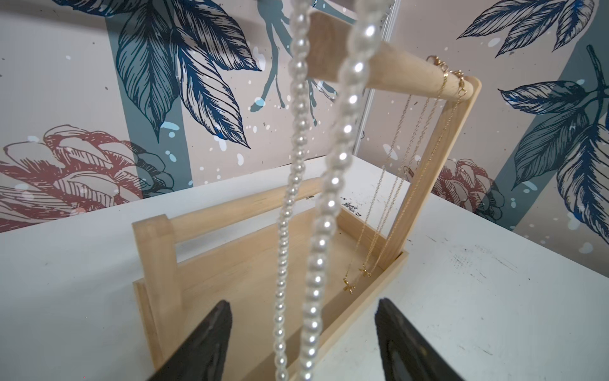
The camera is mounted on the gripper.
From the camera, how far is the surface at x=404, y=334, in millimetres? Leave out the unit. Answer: 72
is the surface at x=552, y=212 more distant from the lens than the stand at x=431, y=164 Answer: yes
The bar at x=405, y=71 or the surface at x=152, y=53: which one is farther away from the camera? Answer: surface at x=152, y=53
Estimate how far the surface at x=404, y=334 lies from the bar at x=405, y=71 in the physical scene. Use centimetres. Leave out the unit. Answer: 10.3
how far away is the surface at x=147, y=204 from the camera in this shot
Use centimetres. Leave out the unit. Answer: 35.5
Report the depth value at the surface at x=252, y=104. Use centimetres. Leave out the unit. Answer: 48.3
